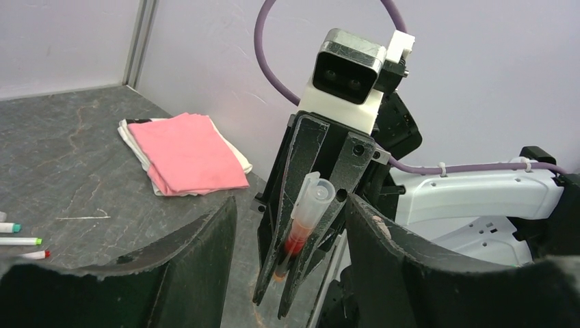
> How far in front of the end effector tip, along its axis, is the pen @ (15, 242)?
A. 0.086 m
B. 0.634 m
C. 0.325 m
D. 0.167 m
A.
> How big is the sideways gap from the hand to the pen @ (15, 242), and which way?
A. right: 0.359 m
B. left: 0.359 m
B.
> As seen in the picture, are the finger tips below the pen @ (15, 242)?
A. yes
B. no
B.
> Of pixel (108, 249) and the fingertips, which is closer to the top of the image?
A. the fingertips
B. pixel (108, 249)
A.
